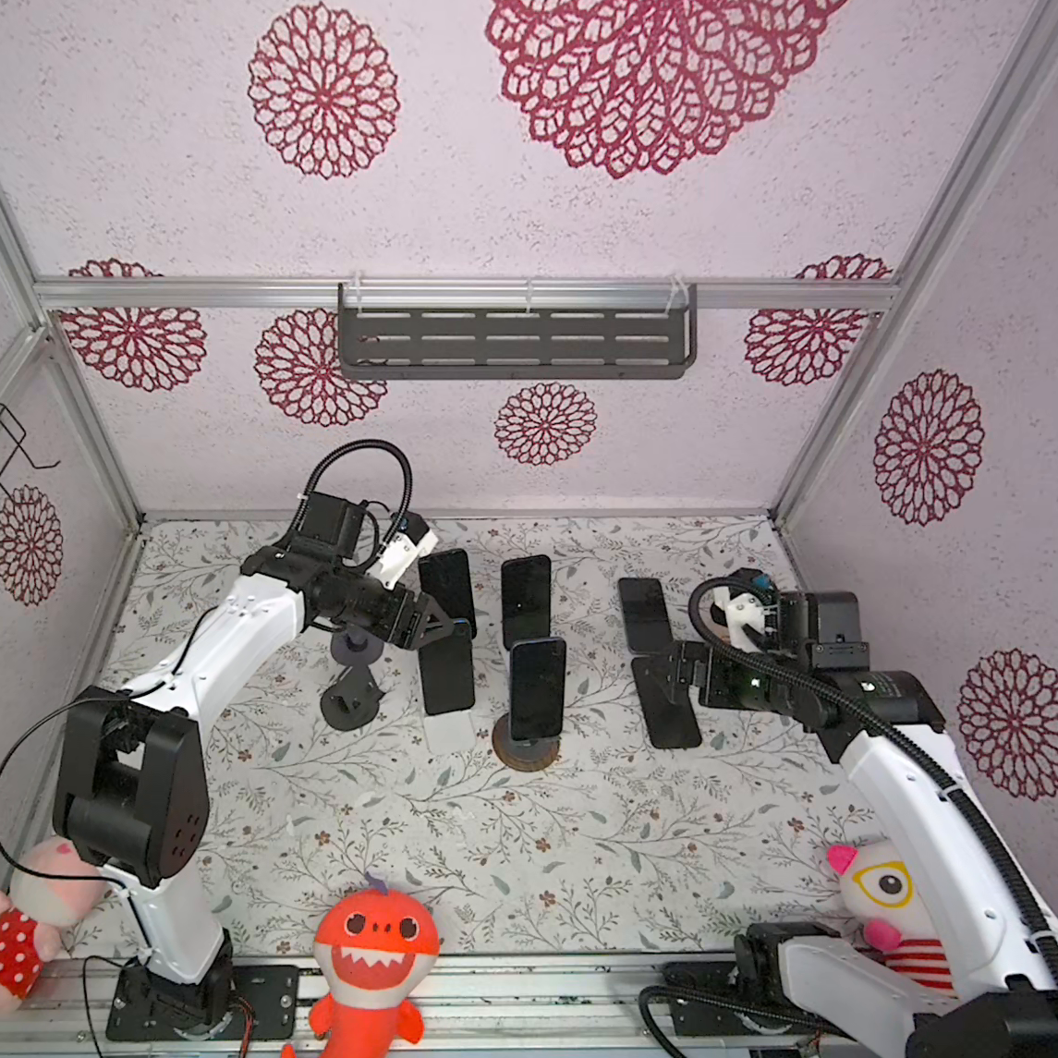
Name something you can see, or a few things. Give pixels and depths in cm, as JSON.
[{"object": "black front left stand", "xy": [355, 698], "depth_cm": 94.6}, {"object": "white front middle stand", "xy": [451, 734], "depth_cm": 95.8}]
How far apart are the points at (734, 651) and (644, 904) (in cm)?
34.1
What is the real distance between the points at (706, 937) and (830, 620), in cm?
43.5
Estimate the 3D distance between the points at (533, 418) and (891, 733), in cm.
76.0
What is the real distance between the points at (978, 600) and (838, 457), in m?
0.36
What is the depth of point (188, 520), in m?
1.25
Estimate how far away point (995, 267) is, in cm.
81.8
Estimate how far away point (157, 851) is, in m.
0.48
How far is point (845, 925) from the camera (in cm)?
80.9
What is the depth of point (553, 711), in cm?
88.9
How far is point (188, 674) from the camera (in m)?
0.52
